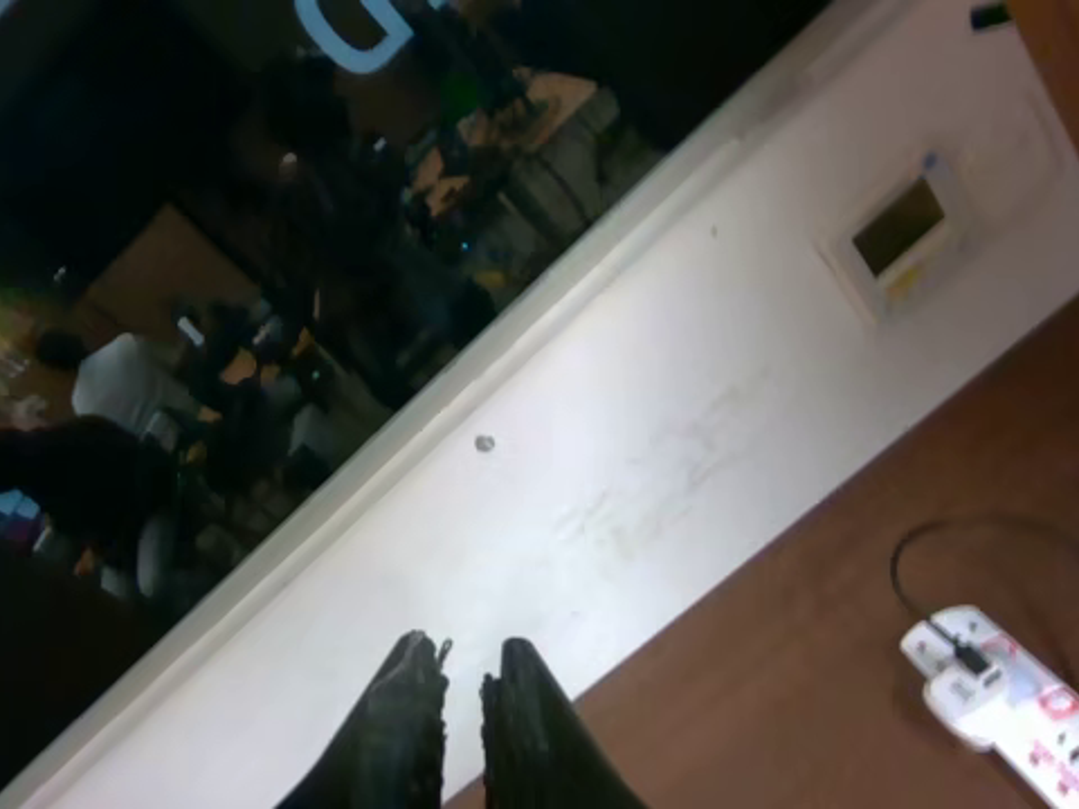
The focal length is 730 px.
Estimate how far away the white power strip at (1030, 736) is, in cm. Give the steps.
True span ≈ 7.1 cm
Opposite edges: (1008, 763), (1072, 688)
Span in the image = √((1072 - 1008)² + (763 - 688)²) = 99 px
Distance from the camera = focal length × true span / span in the image = 730 × 7.1 / 99 = 52.4 cm
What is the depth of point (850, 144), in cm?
62.4
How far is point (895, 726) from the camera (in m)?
0.598
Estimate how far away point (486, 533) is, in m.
0.729
